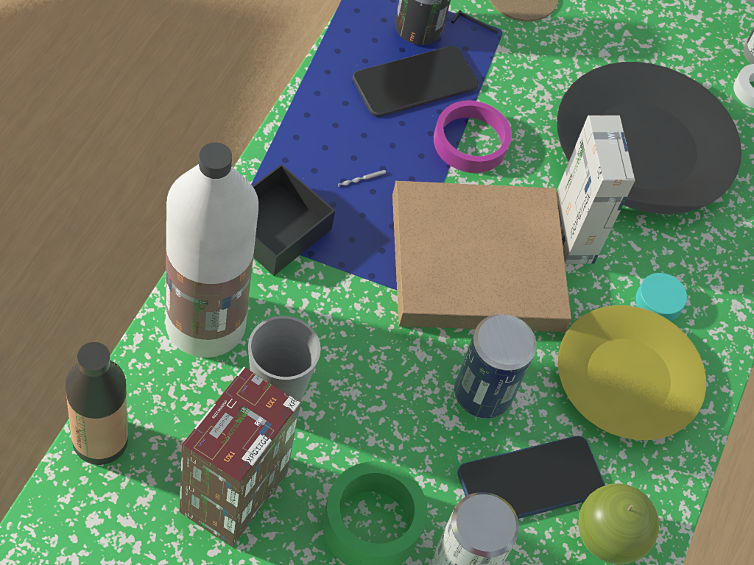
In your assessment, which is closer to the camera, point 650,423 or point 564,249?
point 650,423

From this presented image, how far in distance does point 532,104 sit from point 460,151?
143 millimetres

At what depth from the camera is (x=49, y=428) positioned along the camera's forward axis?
7.715 ft

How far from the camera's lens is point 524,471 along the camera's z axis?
5.039 ft

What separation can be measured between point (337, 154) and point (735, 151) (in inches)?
19.37

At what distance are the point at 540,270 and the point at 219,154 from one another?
47.0 cm

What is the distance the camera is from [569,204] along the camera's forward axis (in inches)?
65.53

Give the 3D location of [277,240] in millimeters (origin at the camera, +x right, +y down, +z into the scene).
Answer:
(-114, -48, 1651)

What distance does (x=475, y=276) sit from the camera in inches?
64.10

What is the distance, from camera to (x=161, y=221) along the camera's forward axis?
2584 millimetres

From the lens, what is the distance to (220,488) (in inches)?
53.46

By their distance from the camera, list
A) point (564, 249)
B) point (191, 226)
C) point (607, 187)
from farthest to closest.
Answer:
point (564, 249), point (607, 187), point (191, 226)

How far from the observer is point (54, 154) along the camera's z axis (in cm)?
262.9

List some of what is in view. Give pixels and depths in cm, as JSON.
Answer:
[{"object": "can", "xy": [478, 532], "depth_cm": 137.1}]

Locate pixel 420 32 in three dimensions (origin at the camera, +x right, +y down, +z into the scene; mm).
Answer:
(55, -313, 1807)

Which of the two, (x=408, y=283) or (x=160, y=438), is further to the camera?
(x=408, y=283)

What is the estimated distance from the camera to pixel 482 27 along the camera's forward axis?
1.86 metres

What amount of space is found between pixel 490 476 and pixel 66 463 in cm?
44.1
